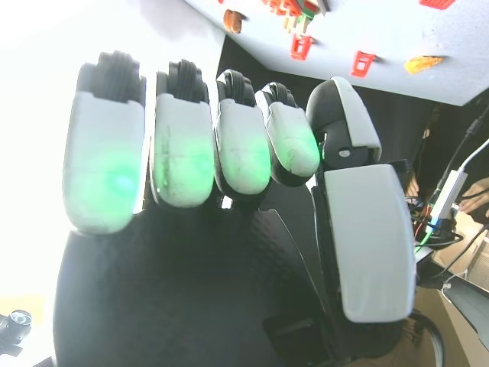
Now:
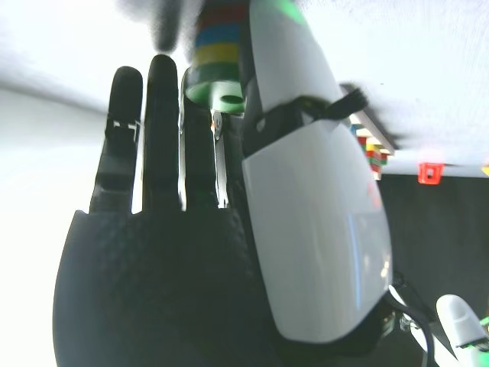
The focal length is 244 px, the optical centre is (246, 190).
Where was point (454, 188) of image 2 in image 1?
[389, 112]
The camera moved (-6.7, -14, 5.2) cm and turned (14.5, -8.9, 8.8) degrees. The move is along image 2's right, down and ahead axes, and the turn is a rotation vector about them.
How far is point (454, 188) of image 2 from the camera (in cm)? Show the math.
In image 1: (389, 112)
Lens distortion: too large to triangulate
Depth by eye ≈ 73.4 cm
